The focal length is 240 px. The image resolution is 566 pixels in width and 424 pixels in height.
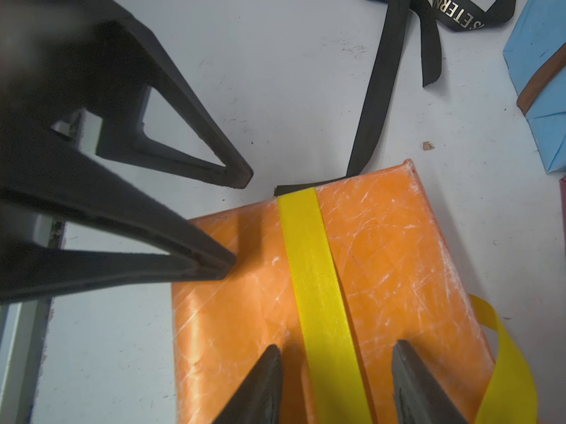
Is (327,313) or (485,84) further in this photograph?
(485,84)

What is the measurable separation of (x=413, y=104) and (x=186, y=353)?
0.859ft

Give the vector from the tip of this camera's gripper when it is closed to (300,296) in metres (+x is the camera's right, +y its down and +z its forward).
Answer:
(-0.011, -0.019, 0.013)

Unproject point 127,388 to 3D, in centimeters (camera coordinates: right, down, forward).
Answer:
(-10.9, 11.8, 18.5)

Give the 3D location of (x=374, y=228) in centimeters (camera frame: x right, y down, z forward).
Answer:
(4.5, 0.8, 11.0)

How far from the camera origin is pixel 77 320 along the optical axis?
0.211 m

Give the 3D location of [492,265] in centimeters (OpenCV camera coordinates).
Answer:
(16.3, 3.9, 16.1)

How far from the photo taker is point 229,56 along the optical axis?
0.294 m

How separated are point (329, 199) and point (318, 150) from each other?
11.7 cm

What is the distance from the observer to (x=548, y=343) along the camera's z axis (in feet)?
0.446

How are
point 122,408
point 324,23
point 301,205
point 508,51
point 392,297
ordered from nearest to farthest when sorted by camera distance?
1. point 392,297
2. point 301,205
3. point 122,408
4. point 508,51
5. point 324,23

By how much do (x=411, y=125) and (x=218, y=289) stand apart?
21.6 cm

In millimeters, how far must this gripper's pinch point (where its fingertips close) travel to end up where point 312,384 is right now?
13

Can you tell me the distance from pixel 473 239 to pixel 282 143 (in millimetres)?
185

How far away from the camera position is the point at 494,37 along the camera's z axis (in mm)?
239

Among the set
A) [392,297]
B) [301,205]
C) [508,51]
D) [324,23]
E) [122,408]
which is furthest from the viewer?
[324,23]

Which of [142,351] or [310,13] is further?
[310,13]

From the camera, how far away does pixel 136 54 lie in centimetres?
12.4

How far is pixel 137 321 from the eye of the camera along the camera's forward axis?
0.661 feet

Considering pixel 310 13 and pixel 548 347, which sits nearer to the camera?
pixel 548 347

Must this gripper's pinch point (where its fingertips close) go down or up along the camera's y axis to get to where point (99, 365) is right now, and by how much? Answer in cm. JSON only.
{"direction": "down", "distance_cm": 5.2}

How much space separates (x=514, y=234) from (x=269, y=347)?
0.209 m

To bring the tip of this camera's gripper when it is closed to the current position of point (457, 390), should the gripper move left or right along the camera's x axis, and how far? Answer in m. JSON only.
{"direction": "right", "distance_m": 0.049}

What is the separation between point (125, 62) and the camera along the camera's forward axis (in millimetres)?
126

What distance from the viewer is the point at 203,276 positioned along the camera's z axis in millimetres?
111

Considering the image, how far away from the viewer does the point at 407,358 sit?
74 millimetres

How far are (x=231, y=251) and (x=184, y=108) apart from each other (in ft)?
0.245
